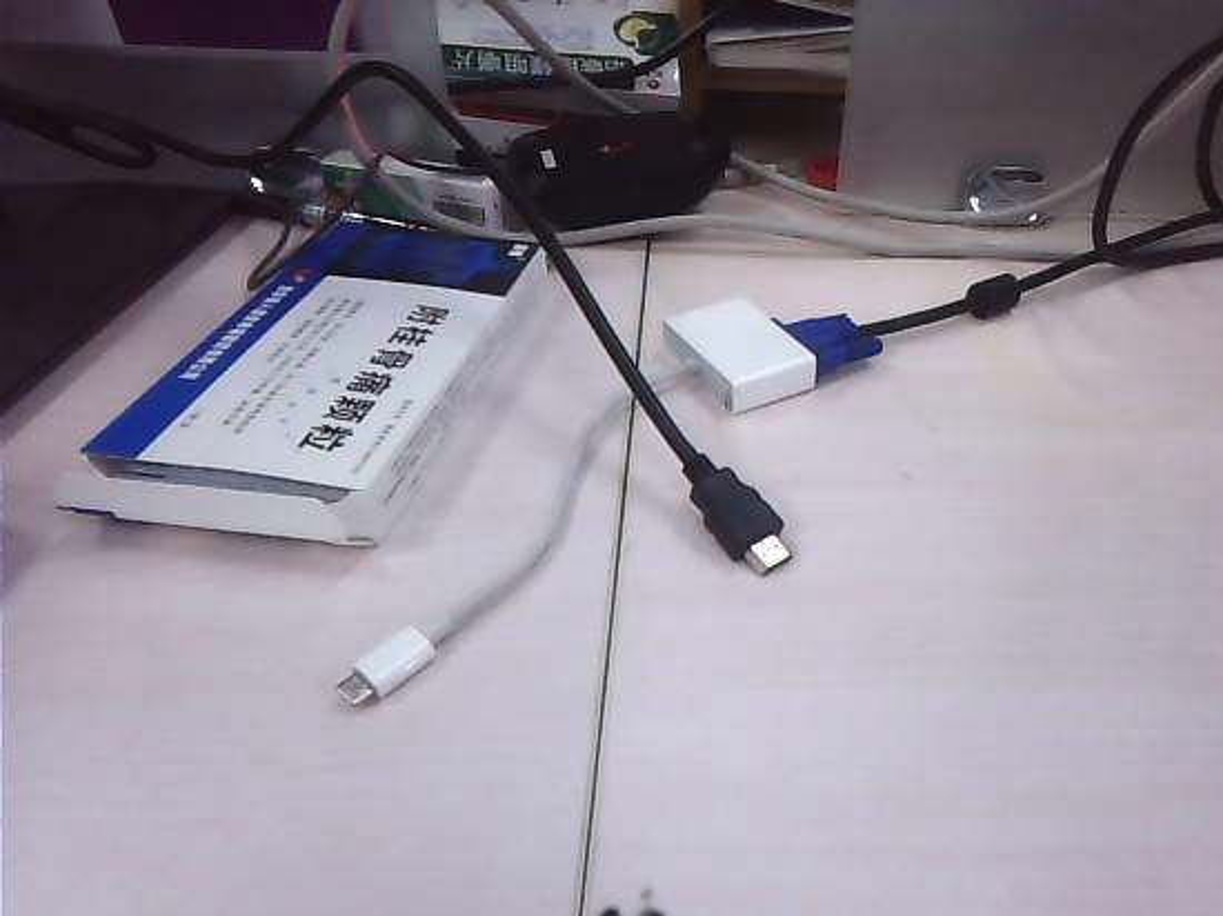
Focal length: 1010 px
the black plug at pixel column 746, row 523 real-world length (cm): 4
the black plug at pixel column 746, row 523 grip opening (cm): 2
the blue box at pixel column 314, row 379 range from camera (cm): 36
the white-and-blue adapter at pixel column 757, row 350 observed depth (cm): 40
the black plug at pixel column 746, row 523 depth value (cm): 32
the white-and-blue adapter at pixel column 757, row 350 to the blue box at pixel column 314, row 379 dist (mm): 164
